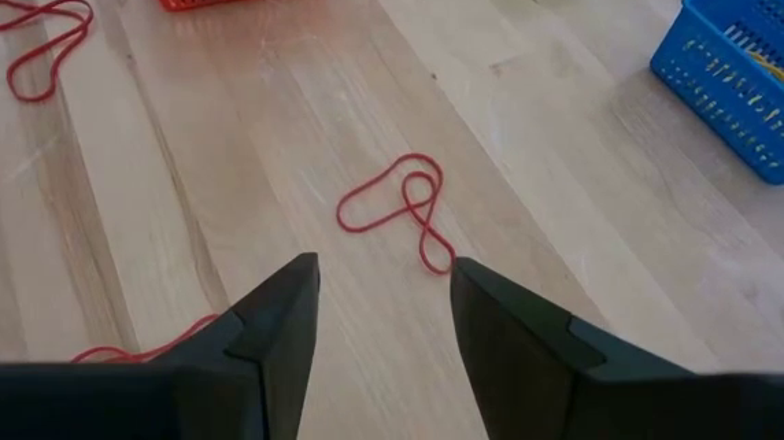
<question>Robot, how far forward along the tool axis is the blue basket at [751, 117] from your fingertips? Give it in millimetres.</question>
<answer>205</answer>
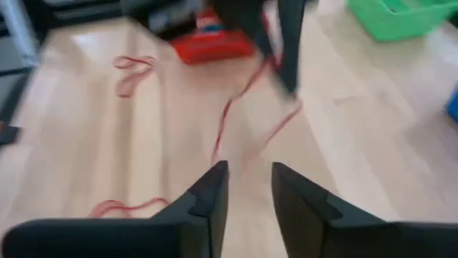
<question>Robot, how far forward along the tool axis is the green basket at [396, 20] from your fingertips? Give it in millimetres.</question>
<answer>277</answer>
